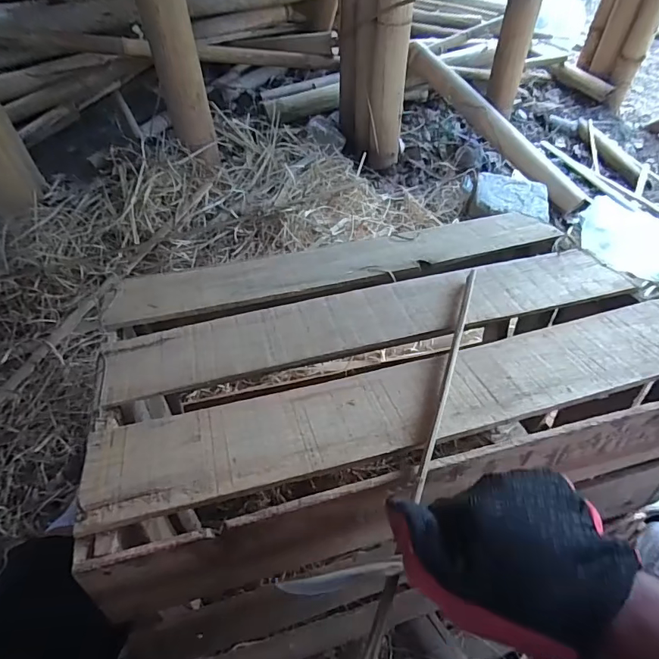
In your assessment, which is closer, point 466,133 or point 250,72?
point 466,133

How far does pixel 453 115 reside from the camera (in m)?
1.533

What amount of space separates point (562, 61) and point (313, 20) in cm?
94.8

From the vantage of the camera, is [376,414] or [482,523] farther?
[376,414]

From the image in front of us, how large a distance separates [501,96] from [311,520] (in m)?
1.619

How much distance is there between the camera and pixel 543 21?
6.795ft

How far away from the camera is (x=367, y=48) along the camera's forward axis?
1179 mm

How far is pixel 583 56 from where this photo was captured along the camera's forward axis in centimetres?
168.7

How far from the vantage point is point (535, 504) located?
264mm

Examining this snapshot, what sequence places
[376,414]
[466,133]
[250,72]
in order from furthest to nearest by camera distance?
1. [250,72]
2. [466,133]
3. [376,414]

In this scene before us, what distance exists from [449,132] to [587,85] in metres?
0.624

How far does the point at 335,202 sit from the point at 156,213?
1.405ft

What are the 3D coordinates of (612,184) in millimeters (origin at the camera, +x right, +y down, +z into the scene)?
(844, -433, 1354)

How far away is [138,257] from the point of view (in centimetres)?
96.7

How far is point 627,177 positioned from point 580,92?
0.552m

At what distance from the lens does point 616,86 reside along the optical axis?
157.7cm

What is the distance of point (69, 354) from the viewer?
852 mm

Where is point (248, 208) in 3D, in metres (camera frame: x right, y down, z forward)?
(-0.193, -0.286, 1.074)

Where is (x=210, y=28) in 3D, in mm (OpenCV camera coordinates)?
(-394, -995, 1499)

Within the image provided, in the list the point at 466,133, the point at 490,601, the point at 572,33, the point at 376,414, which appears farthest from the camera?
the point at 572,33

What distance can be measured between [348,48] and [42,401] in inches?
46.29

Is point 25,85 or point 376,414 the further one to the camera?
point 25,85

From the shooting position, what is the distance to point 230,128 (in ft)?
3.861
